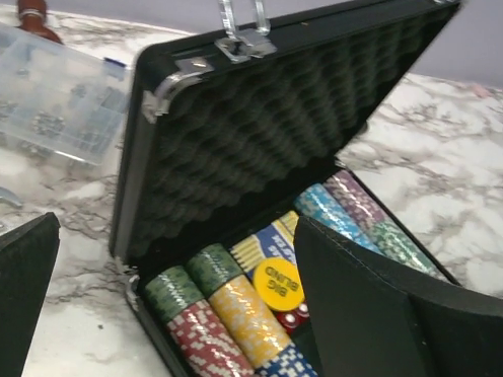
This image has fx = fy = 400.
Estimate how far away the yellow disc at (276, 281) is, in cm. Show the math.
Actual size ≈ 4.7 cm
Edge pixels: (270, 258), (285, 310)
Apparent size = √((285 − 270)² + (310 − 258)²) = 54 px
Distance from the camera = focal length × actual size / apparent size = 400 × 4.7 / 54 = 34.8 cm
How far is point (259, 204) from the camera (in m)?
0.40
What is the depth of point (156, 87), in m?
0.17
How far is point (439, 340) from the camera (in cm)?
6.3
